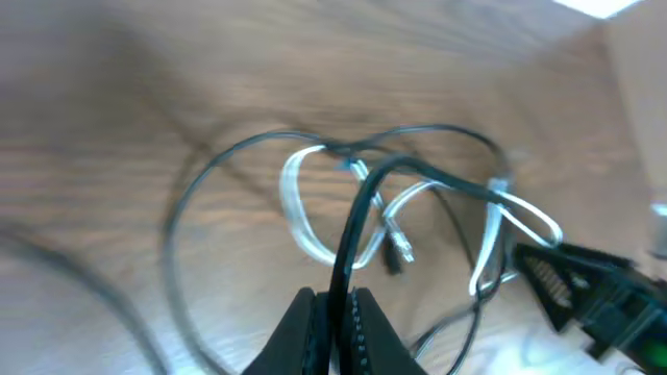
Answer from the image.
Distance from the spot at (96, 99) to the spot at (203, 169) in cm?
8.4

From the camera, how far is the spot at (554, 224) in cm?
50.5

How far away does the spot at (649, 60) sit from the point where this was shot in cm?
71.3

What's the depth to the spot at (203, 169) in cm?
26.0

Give me the range from the camera to the spot at (15, 144). Measure in cm.
20.5

